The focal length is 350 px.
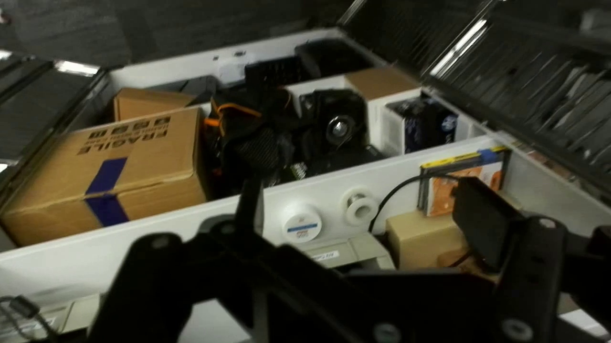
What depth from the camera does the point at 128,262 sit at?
0.317 ft

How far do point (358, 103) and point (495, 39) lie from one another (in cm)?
24.8

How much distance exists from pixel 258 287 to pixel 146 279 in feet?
0.094

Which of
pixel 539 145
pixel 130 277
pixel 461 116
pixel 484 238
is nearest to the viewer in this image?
pixel 130 277

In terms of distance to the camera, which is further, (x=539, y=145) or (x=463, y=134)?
(x=463, y=134)

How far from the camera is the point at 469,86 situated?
1.887ft

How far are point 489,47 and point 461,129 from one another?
14.3 centimetres

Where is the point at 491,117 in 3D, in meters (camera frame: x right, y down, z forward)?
(0.269, -0.080, 0.509)

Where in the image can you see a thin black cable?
(395,190)

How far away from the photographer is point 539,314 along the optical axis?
70mm

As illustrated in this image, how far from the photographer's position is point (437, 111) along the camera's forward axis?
588 mm

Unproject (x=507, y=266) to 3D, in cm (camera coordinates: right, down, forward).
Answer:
(5.2, 2.4, 9.0)

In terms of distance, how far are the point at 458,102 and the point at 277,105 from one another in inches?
14.47

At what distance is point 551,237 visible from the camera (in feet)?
0.353

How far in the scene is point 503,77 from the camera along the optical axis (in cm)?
53.0

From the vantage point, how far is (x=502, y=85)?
525mm

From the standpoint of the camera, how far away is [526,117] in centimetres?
47.7
